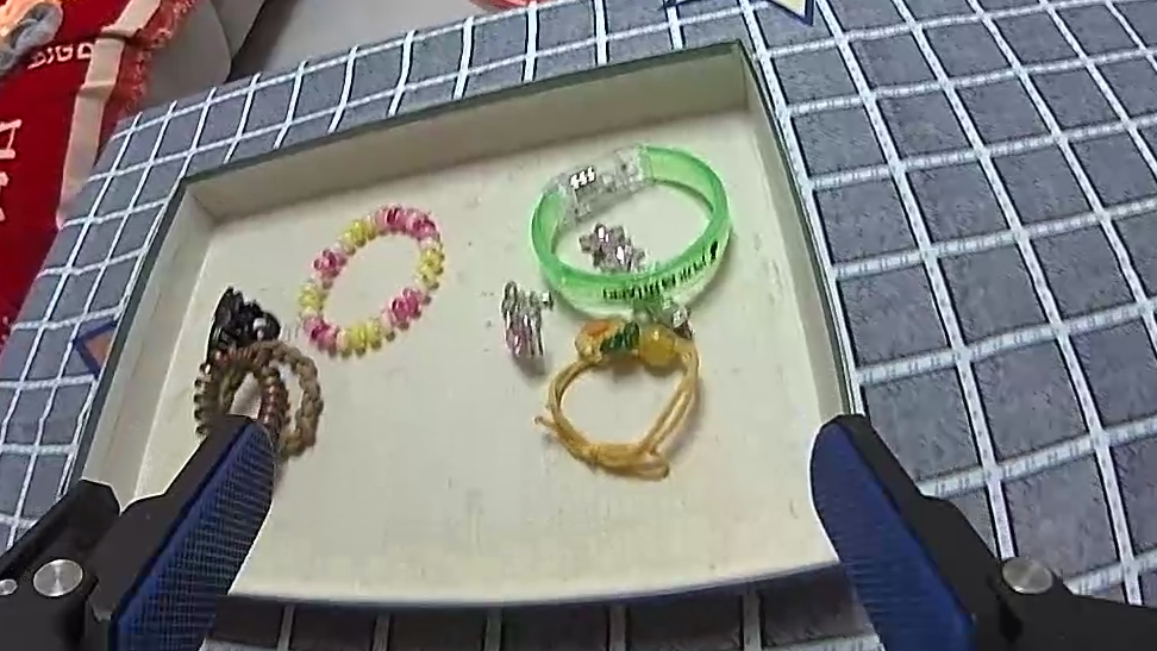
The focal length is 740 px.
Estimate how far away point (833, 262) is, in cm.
24.9
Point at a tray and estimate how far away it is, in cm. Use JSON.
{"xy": [429, 496], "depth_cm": 23.6}
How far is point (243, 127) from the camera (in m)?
0.440
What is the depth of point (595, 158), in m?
0.315
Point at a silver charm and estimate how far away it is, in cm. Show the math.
Location: (521, 308)
Opposite edges: (516, 361), (529, 289)
Span in pixels = √((529 - 516)² + (361 - 289)²) = 73 px
Actual span ≈ 2.7 cm
Depth = focal length × actual span / span in pixels = 740 × 2.7 / 73 = 27.4 cm
